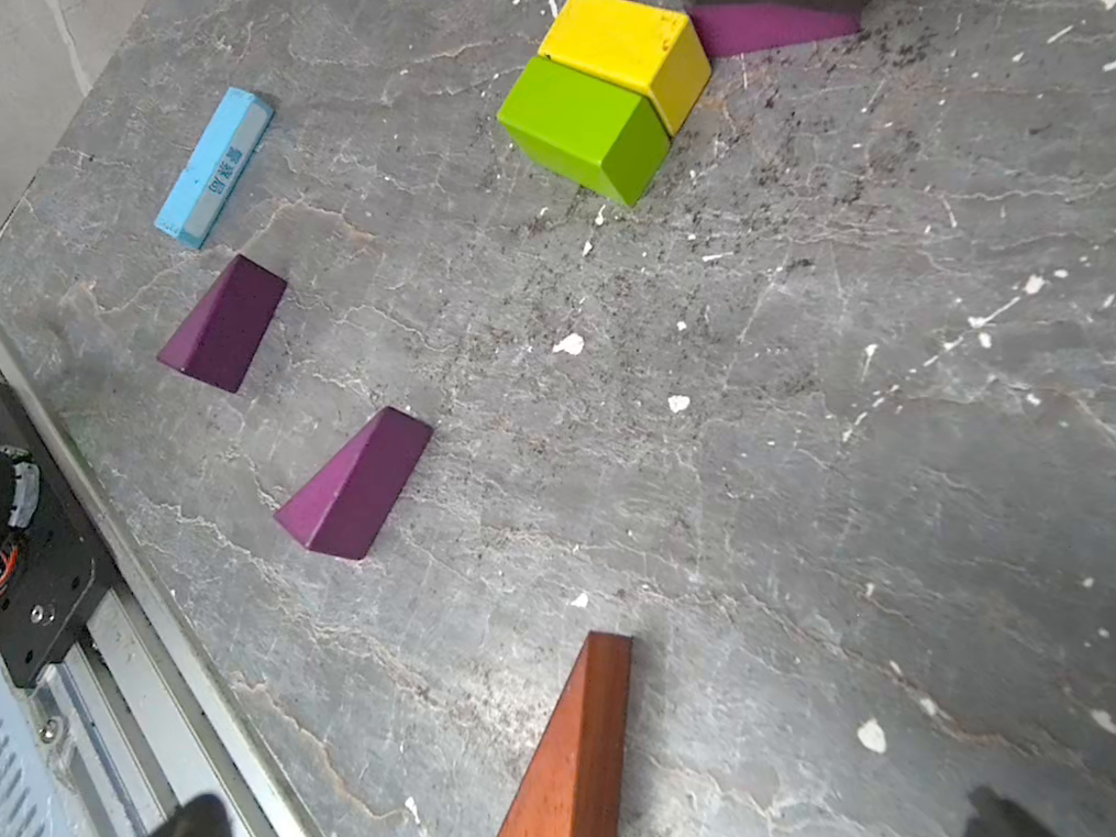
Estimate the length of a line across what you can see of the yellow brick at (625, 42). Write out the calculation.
Physical size: about 6.4 cm
Edge pixels: (565, 5), (703, 91)
Size in pixels = sqrt((703 - 565)^2 + (91 - 5)^2) = 163 px
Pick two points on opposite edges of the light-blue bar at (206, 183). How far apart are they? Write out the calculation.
Physical size: about 8.6 cm
Edge pixels: (176, 239), (256, 93)
Size in pixels = sqrt((256 - 176)^2 + (239 - 93)^2) = 166 px
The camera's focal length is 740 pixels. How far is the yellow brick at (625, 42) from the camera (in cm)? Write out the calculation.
Depth = focal length * physical size / size in pixels = 740 * 6.4 / 163 = 29.1 cm
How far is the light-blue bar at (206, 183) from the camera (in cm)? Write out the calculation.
Depth = focal length * physical size / size in pixels = 740 * 8.6 / 166 = 38.3 cm
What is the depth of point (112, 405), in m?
0.404
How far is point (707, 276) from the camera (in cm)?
26.8
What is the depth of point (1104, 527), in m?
0.194
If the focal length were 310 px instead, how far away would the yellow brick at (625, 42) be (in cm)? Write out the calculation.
Depth = focal length * physical size / size in pixels = 310 * 6.4 / 163 = 12.2 cm
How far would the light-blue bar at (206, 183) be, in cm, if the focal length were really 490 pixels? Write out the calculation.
Depth = focal length * physical size / size in pixels = 490 * 8.6 / 166 = 25.4 cm
